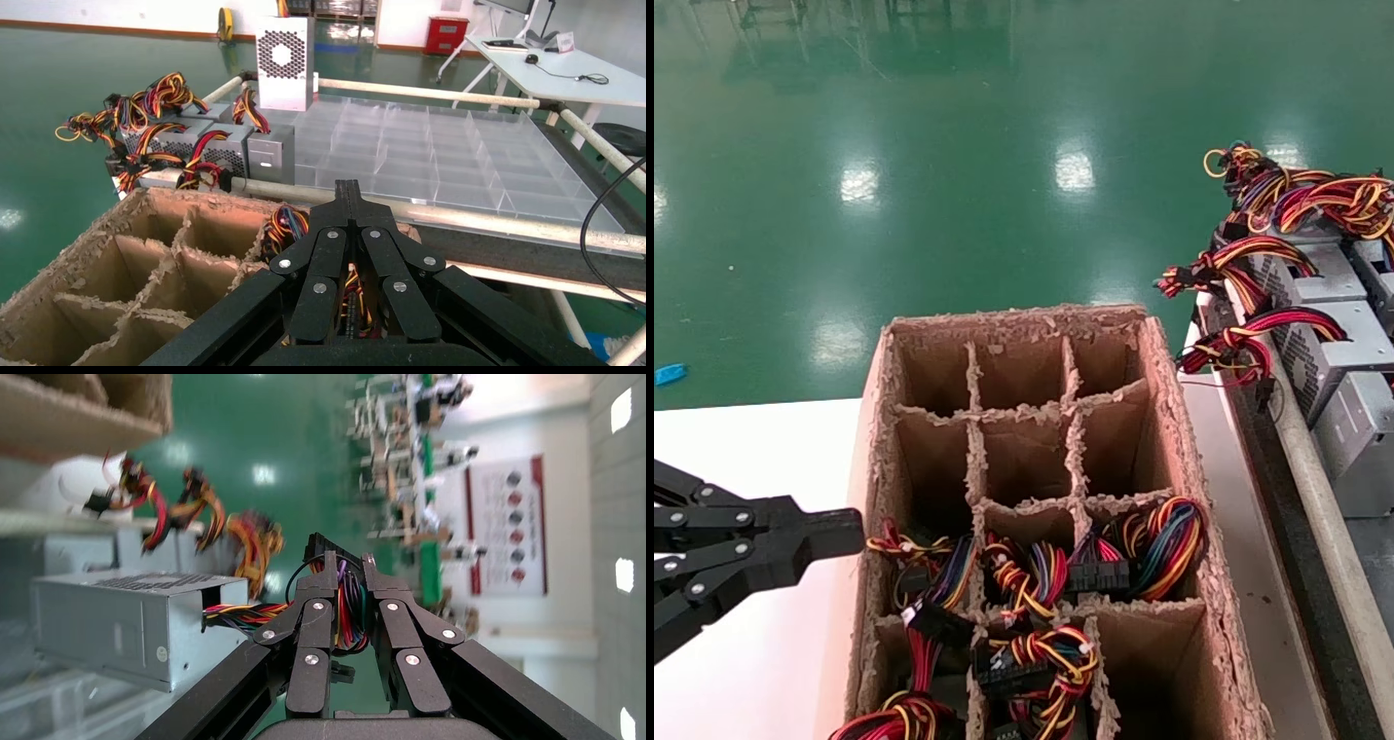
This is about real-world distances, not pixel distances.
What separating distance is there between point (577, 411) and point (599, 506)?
1495mm

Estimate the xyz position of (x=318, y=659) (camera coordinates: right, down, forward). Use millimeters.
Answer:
(-1, 27, 89)

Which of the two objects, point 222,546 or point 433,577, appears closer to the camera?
point 222,546

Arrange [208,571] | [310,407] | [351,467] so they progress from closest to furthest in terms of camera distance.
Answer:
1. [208,571]
2. [310,407]
3. [351,467]

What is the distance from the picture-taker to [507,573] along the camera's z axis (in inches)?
230.92

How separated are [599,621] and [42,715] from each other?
697.9 cm

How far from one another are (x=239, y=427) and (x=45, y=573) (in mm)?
1780

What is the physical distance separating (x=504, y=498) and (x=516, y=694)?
20.916 feet

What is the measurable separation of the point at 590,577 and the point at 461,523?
225.0cm

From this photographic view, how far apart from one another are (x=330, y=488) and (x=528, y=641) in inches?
196.47

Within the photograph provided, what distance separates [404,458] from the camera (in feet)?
11.523

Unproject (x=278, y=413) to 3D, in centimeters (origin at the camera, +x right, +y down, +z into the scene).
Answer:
(-30.2, -97.0, 227.5)

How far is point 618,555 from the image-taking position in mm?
4769

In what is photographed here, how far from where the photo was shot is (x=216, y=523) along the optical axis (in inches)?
19.50

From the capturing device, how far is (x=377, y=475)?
3.507 meters

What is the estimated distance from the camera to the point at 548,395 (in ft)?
16.609

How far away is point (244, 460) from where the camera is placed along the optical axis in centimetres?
194.7

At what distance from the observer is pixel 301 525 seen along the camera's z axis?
2516mm

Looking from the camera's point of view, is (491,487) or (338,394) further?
(491,487)

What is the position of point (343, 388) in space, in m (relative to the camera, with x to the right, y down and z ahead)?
(0.206, -1.669, 3.332)

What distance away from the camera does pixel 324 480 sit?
291.0 cm

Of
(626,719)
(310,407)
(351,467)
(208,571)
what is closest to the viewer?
(208,571)

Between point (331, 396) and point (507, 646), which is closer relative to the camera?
point (331, 396)
